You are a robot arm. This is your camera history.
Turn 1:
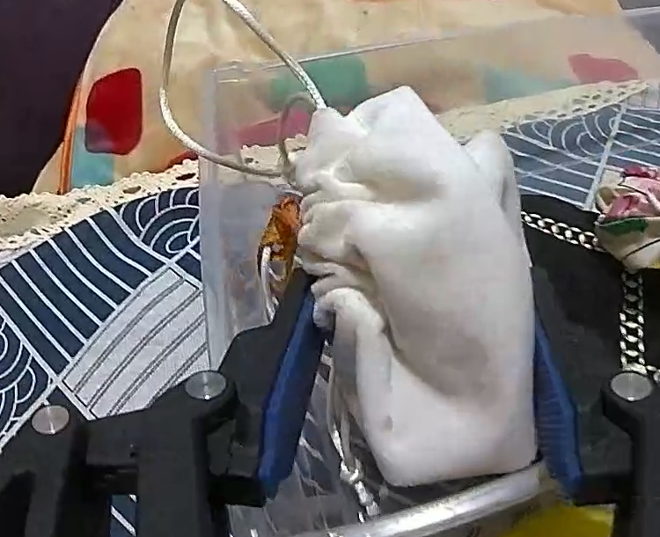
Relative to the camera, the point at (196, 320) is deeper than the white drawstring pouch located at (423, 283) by 0.119 m.
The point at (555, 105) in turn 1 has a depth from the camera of 0.241 m.
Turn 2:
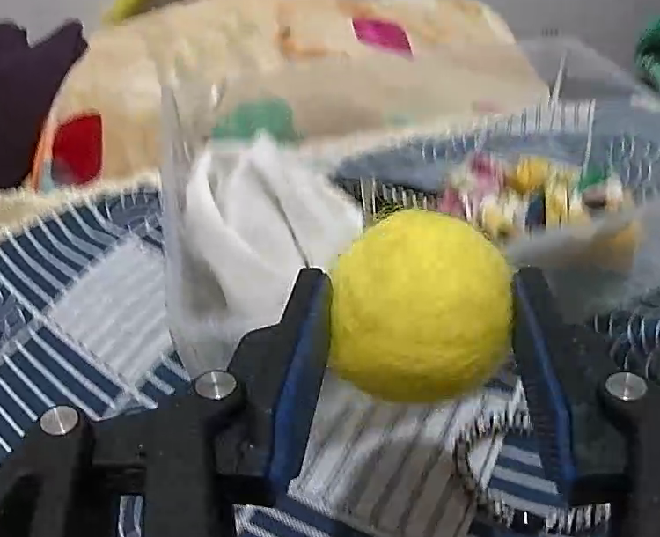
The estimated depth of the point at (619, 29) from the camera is 1.744 m.
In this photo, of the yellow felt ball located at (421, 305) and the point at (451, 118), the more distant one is the point at (451, 118).
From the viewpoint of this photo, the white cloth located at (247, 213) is 0.198 m away.
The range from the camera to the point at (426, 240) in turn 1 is 0.094 m.
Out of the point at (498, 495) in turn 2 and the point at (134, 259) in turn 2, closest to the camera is the point at (498, 495) in turn 2.
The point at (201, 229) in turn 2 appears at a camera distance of 0.193 m.
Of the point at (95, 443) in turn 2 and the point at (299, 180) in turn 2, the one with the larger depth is the point at (299, 180) in turn 2.
